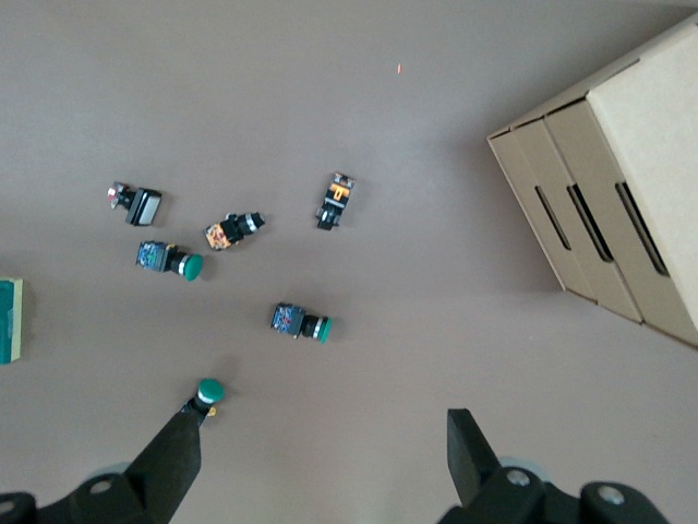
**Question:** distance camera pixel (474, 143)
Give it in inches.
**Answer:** The depth is 22.1 inches.

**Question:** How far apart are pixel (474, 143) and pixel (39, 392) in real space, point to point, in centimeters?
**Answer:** I'd say 72.2 centimeters.

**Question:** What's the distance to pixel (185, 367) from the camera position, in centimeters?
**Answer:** Close to 61.4 centimeters.

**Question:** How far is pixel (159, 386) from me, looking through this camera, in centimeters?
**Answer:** It's roughly 61.9 centimeters from the lens.

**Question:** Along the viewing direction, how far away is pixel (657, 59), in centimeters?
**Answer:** I'd estimate 30.7 centimeters.

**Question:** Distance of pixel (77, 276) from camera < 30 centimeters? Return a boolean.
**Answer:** false

